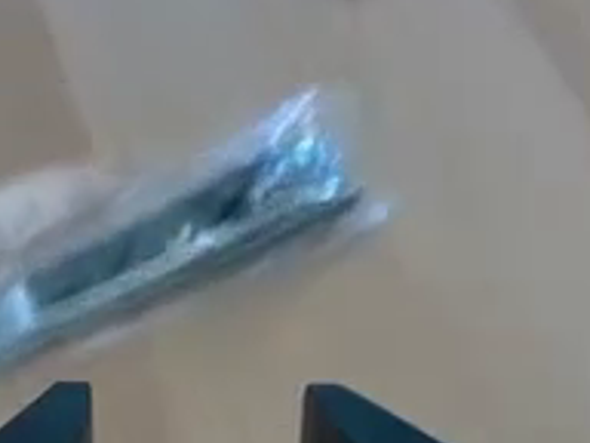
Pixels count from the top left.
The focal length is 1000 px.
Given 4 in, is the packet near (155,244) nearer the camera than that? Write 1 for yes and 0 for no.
0
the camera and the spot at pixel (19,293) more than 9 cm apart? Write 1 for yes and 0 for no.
1
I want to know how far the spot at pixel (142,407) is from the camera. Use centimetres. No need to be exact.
Roughly 18 cm.
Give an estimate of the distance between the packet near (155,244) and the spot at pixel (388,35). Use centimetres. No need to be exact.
Roughly 7 cm.
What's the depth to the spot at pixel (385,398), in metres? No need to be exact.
0.18 m, roughly.
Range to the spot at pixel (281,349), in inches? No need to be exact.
7 in from the camera.
